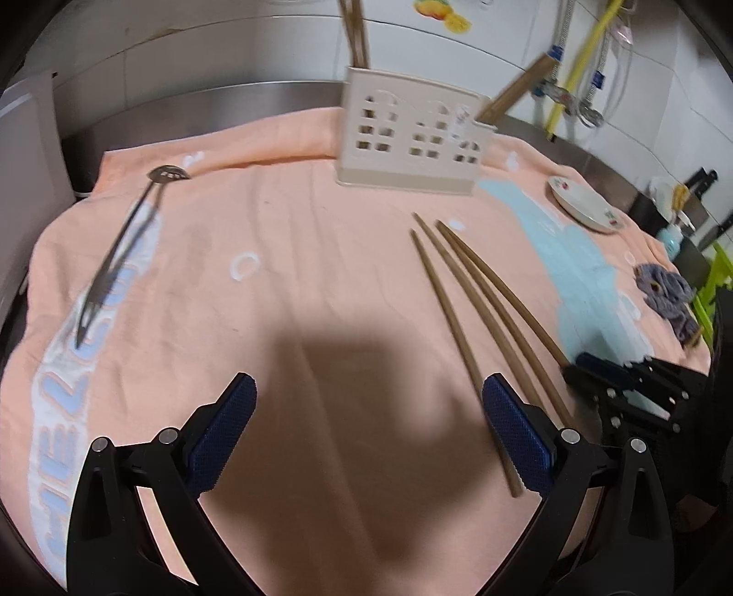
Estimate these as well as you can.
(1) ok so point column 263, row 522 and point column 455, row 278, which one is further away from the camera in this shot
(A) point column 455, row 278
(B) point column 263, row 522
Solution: A
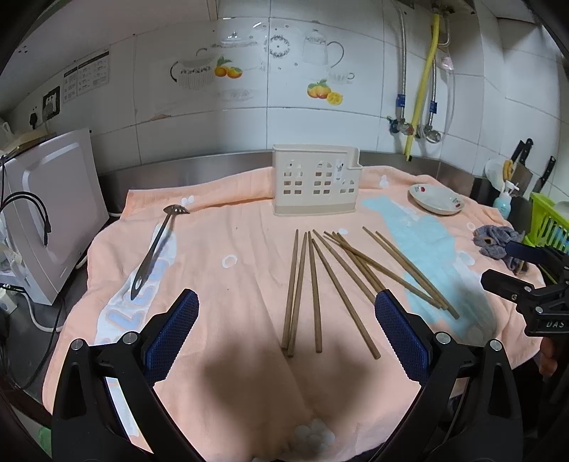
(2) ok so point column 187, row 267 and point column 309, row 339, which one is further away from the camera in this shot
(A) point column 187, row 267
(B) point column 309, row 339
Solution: A
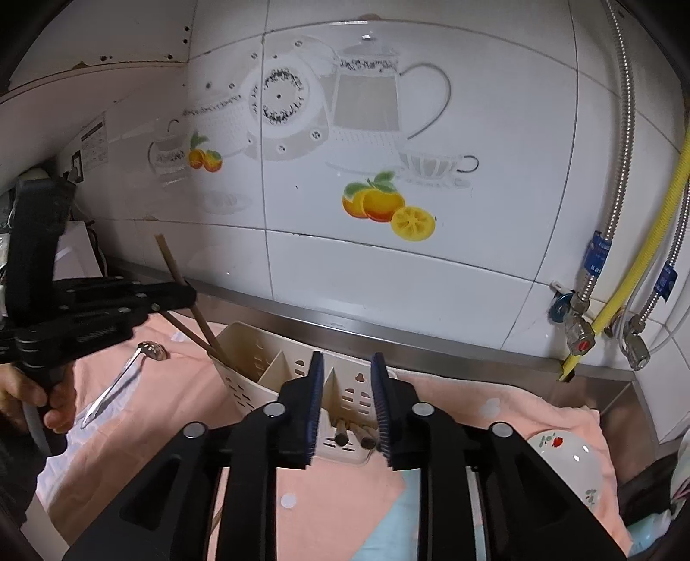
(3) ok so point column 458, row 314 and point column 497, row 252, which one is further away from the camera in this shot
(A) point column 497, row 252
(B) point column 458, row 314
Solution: B
